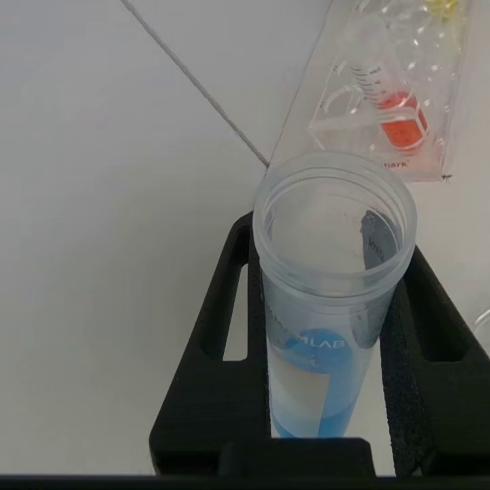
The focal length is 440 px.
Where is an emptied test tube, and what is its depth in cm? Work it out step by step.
Pixel: (368, 50)
Edges: (364, 95), (404, 78)
Apparent size = √((404 − 364)² + (95 − 78)²) = 43 px
Physical size ≈ 2.8 cm
Distance = focal length × physical size / apparent size = 440 × 2.8 / 43 = 28.7 cm
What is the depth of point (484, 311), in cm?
28.2
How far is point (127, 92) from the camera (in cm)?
32.5
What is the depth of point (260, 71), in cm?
45.0
